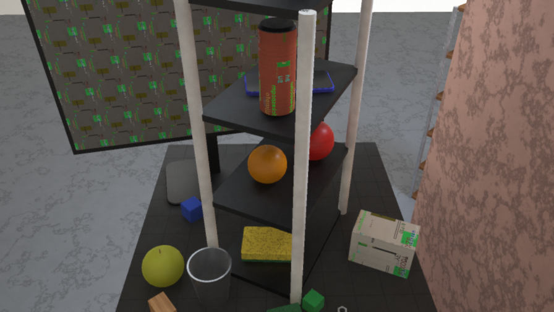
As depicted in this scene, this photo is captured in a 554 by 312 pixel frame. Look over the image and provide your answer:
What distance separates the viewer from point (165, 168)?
111.6cm

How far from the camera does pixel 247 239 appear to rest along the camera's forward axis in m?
0.877

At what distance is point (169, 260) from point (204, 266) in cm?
6.7

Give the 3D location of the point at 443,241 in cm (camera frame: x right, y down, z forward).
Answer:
(45.1, 23.1, 116.8)

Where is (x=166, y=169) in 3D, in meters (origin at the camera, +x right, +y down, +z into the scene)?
(-0.285, 0.034, 1.110)

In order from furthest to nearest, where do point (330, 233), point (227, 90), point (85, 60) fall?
point (330, 233)
point (85, 60)
point (227, 90)

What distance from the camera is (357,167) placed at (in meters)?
1.132

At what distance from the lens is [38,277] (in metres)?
1.985

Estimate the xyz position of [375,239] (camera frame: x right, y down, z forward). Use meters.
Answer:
(0.188, 0.160, 0.819)

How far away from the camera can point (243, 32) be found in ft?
2.921

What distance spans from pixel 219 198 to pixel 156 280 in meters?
0.199

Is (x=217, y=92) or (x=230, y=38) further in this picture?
(x=217, y=92)

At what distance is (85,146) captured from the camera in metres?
0.953

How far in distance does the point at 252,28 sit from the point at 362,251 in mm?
505

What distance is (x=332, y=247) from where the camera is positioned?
908mm

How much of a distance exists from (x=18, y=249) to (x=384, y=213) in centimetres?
193.0

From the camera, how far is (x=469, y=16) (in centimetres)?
99.7

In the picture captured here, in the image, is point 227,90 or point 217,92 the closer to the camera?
point 227,90

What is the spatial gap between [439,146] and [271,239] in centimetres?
58.7

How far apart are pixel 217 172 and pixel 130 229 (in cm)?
133.3

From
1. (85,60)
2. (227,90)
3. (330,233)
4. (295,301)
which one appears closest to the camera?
(227,90)

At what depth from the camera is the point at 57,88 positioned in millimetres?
864

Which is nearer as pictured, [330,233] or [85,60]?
[85,60]
